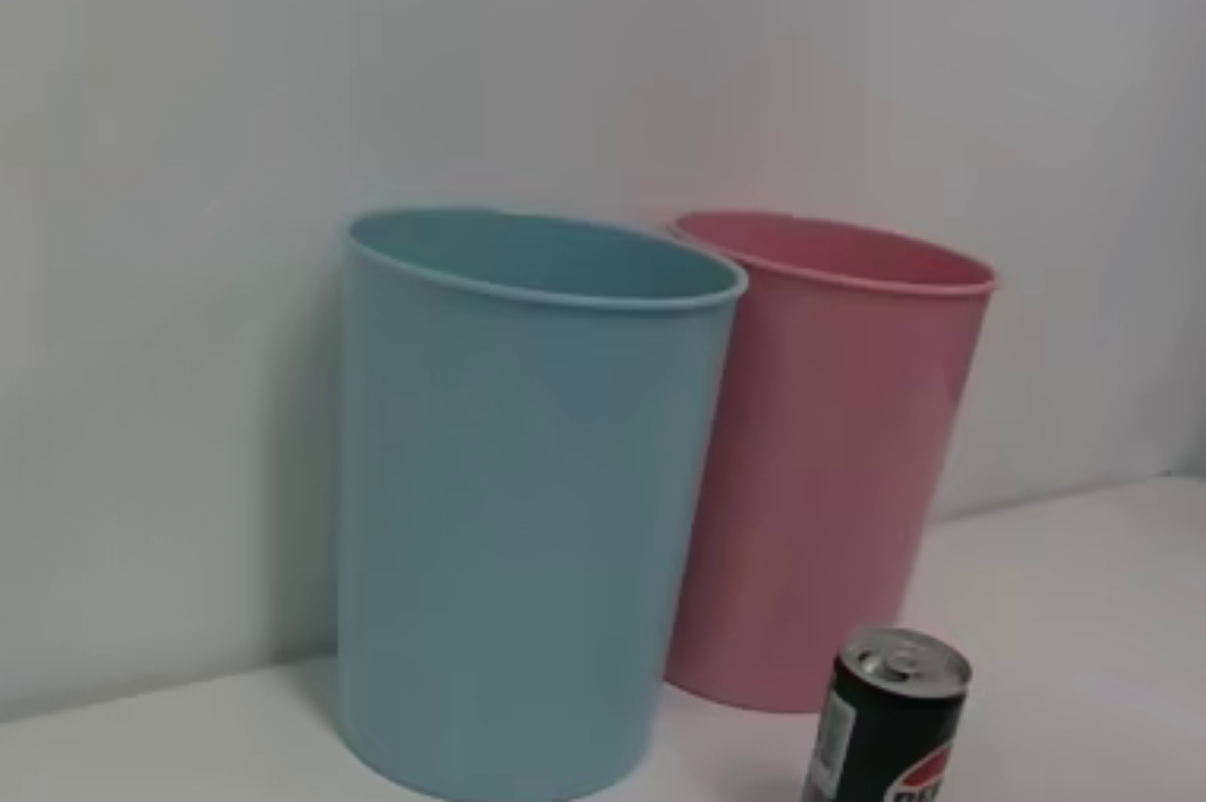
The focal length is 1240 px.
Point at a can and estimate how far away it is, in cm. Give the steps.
Pixel: (885, 737)
Edge pixels: (815, 752), (938, 783)
Span in the image = √((938 − 815)² + (783 − 752)²) = 127 px
Real span ≈ 4.6 cm
Distance = focal length × real span ÷ span in the image = 1240 × 4.6 ÷ 127 = 44.9 cm
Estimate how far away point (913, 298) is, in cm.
52.7
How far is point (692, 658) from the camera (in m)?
0.62
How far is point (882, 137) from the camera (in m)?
0.71
